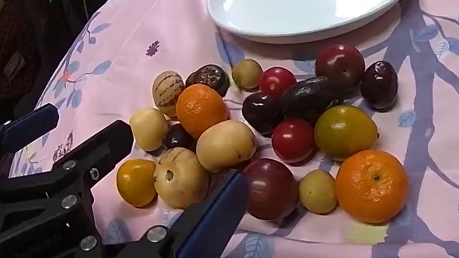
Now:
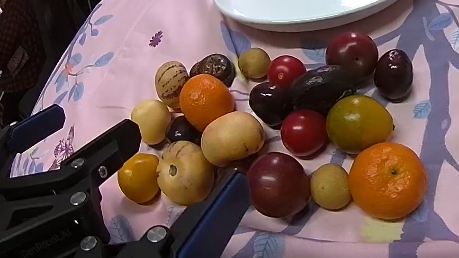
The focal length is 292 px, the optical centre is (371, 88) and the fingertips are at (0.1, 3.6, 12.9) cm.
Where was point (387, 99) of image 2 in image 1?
[373, 108]
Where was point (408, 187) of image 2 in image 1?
[389, 191]
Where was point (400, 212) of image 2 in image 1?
[383, 215]
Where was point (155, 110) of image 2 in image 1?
[152, 118]
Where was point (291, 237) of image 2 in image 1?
[280, 239]
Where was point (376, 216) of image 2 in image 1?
[361, 219]
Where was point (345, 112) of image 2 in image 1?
[332, 121]
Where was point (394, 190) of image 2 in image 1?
[377, 194]
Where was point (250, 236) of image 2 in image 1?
[242, 238]
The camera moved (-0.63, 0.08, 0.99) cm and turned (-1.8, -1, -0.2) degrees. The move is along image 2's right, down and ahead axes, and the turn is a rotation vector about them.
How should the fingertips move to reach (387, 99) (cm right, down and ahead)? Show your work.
Match in image 1: (373, 108)
Lens distortion: small
Corrected for the turn = (373, 108) rotated by (1.8, 1, 0.2) degrees = (378, 99)
Disparity in x = 378 − 387 = -9 px, too small to triangulate
Estimated depth ≈ 22.3 cm
Right of the camera = (x − centre x) × depth / focal length = (387 − 371) × 22.3 / 292 = 1.2 cm
Down from the camera = (y − centre y) × depth / focal length = (99 − 88) × 22.3 / 292 = 0.8 cm
From the fingertips = (right, down, depth) − fingertips = (1.2, 0.8, 22.3) − (0.1, 3.6, 12.9) = (1.1, -2.8, 9.4) cm
Between the fingers? no
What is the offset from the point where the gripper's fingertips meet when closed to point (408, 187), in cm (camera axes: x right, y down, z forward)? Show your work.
Match in image 1: (389, 191)
Lens distortion: small
Corrected for the turn = (389, 191) rotated by (1.8, 1, 0.2) degrees = (394, 181)
Disparity in x = 394 − 408 = -14 px
Pixels from centre = 394 − 371 = 23 px
Depth = (focal length × move right − pixels from centre × move ahead) / disparity = (292 × (-0.63) − 23 × 0.99) / (-14) = (-183.96 − 22.77) / (-14) = -206.73 / (-14) = 14.8 cm
Right of the camera ≈ 1.9 cm
Down from the camera ≈ 5.2 cm
From the fingertips = (right, down, depth) − fingertips = (1.9, 5.2, 14.8) − (0.1, 3.6, 12.9) = (1.8, 1.6, 1.9) cm
Between the fingers? no
